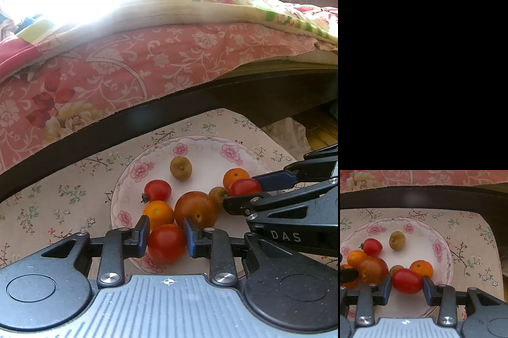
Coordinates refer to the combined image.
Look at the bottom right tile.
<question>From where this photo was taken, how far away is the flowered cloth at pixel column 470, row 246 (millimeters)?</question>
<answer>219 millimeters</answer>
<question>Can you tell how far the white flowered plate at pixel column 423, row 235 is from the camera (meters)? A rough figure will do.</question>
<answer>0.22 meters</answer>
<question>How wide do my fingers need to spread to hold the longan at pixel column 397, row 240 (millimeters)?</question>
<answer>26 millimeters</answer>
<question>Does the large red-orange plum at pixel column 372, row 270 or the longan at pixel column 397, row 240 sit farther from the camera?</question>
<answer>the longan</answer>
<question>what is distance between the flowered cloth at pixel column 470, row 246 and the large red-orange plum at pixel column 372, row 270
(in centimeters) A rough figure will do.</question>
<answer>16 centimeters</answer>
